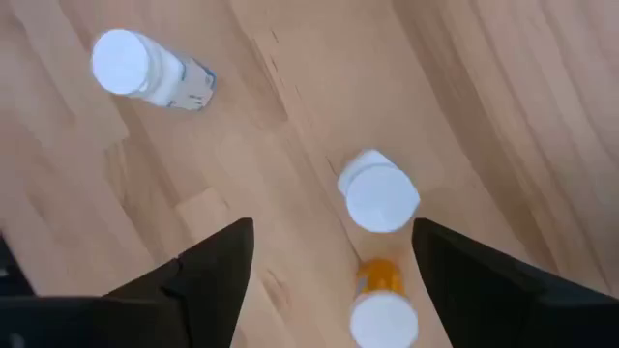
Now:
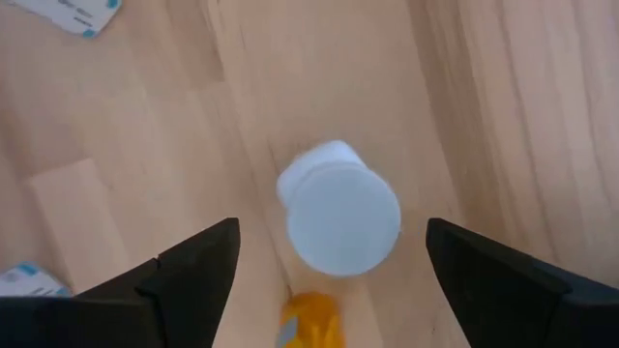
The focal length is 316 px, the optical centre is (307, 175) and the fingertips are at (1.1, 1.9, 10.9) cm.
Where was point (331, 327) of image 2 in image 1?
[394, 281]
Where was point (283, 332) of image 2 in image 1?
[357, 289]
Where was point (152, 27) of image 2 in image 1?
[237, 95]
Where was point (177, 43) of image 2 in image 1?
[254, 102]
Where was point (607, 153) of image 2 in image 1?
[601, 113]
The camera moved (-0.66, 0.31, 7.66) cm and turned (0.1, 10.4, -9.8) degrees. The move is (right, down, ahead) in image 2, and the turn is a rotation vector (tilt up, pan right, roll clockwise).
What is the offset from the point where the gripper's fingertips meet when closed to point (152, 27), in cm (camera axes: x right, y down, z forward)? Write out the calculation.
Match in image 1: (237, 95)
Lens distortion: small
Without the rotation = (237, 95) rotated by (-0.1, -10.4, 9.8) degrees = (190, 75)
Shift in y = 75 - 27 = 48 px
Pixels from centre = 75 - 175 = -100 px
Depth = (focal length × move down - pixels from centre × move ahead) / shift = (316 × 0.31 - (-100) × 7.66) / 48 = (97.96 - (-766)) / 48 = 863.96 / 48 = 18.0 cm
Right of the camera ≈ -8.9 cm
Down from the camera ≈ -8.6 cm
Offset = (right, down, depth) - fingertips = (-8.9, -8.6, 18.0) - (1.1, 1.9, 10.9) = (-10.0, -10.5, 7.1) cm
Would closing now pinch that exact spot? no
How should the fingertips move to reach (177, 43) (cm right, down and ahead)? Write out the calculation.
Match in image 1: (254, 102)
Lens distortion: small
Without the rotation = (254, 102) rotated by (-0.1, -10.4, 9.8) degrees = (207, 86)
Shift in y = 86 - 43 = 43 px
Pixels from centre = 86 - 175 = -89 px
Depth = (focal length × move down - pixels from centre × move ahead) / shift = (316 × 0.31 - (-89) × 7.66) / 43 = (97.96 - (-681.74)) / 43 = 779.7 / 43 = 18.1 cm
Right of the camera = (x - centre x) × depth / focal length = (177 - 307) × 18.1 / 316 = -7.4 cm
Down from the camera = (y - centre y) × depth / focal length = (43 - 175) × 18.1 / 316 = -7.6 cm
Offset = (right, down, depth) - fingertips = (-7.4, -7.6, 18.1) - (1.1, 1.9, 10.9) = (-8.5, -9.5, 7.2) cm
Would closing now pinch that exact spot? no
